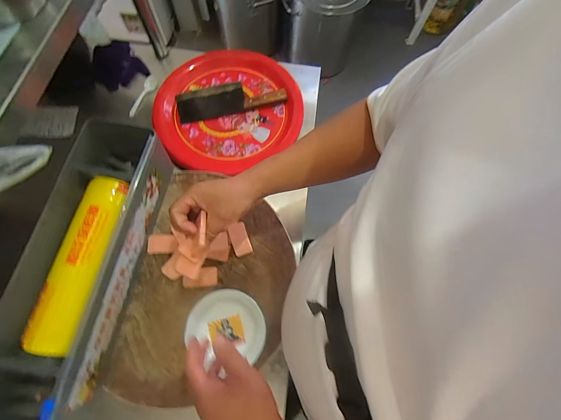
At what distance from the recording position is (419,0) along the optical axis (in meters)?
2.165

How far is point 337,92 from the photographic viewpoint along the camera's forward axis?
1.845 meters

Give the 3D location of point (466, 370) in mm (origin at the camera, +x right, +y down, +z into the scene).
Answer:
(106, 92, 162)

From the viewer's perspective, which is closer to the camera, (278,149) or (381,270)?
(381,270)

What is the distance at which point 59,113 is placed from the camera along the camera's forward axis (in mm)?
706

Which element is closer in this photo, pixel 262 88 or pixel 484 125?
pixel 484 125

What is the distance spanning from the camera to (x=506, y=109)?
174 millimetres

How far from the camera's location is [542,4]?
0.559 ft

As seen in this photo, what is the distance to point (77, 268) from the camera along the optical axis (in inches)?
16.98

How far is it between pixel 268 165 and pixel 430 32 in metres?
2.265

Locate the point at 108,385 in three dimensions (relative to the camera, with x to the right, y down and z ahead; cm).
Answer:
(-28.2, 28.7, 46.4)

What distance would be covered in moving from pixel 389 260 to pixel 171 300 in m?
0.416

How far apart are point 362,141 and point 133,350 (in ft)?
1.687

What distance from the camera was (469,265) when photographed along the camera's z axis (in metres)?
0.168

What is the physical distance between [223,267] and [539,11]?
0.501 meters

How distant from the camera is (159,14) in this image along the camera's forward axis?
5.247 feet

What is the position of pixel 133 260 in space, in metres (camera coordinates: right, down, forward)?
(-0.252, 0.086, 0.486)

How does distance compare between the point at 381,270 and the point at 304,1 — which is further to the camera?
the point at 304,1

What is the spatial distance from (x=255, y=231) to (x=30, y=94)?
643mm

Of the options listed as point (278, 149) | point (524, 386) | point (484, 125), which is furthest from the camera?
point (278, 149)

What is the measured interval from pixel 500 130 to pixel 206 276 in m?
0.474

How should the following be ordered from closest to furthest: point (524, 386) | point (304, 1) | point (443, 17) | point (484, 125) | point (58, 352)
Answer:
1. point (524, 386)
2. point (484, 125)
3. point (58, 352)
4. point (304, 1)
5. point (443, 17)

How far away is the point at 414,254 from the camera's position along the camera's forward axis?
207 mm
